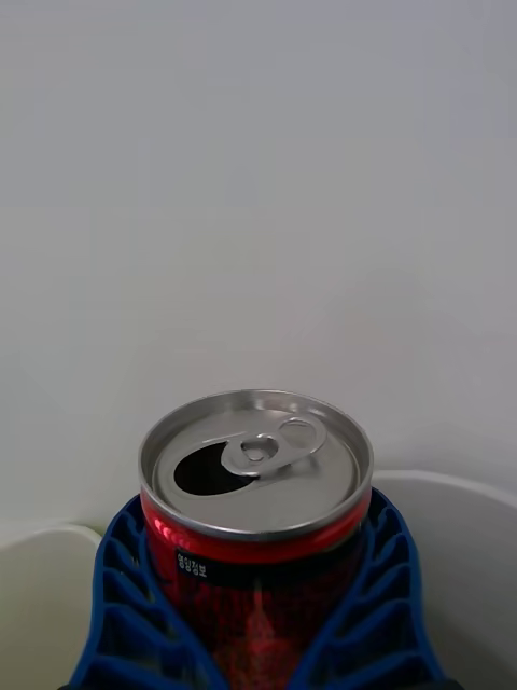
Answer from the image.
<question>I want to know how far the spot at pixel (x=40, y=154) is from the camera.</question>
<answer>213 mm</answer>
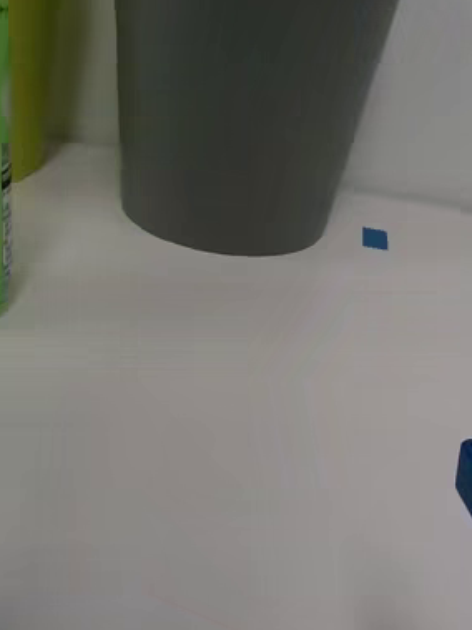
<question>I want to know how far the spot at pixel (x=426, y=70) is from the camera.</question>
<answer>536 mm</answer>
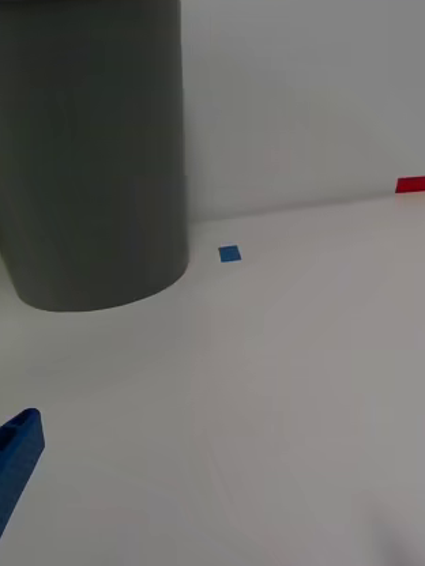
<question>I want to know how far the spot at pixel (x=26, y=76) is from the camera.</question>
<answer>340 mm</answer>
